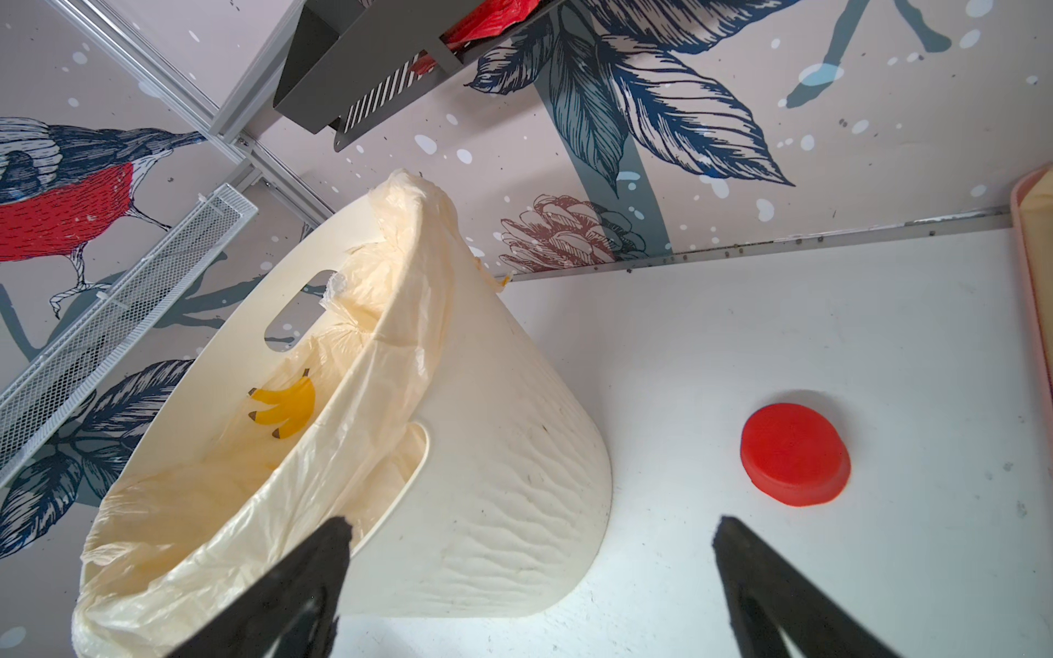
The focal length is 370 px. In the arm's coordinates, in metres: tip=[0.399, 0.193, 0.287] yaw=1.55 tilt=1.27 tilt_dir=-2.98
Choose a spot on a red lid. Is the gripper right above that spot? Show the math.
Red lid: at (795, 453)
Spot straight below the gripper: (716, 643)
Offset right in the image ≈ 0.094 m
Offset up in the image ≈ 0.100 m
Image right, in the arm's axes = (cos(yaw), sin(yaw)) = (cos(1.55), sin(1.55)) = (0.021, 1.000)
Image up, in the arm's axes = (-sin(yaw), cos(yaw)) = (-1.000, 0.021)
Move = offset right * image right + offset up * image up = 0.094 * (0.021, 1.000) + 0.100 * (-1.000, 0.021) = (-0.098, 0.096) m
New position = tip + move = (0.399, 0.193) + (-0.098, 0.096) = (0.301, 0.289) m
Length of the move = sqrt((-0.098)^2 + 0.096^2) = 0.137 m
Lined up (within 0.02 m)? 0.137 >= 0.02, so no
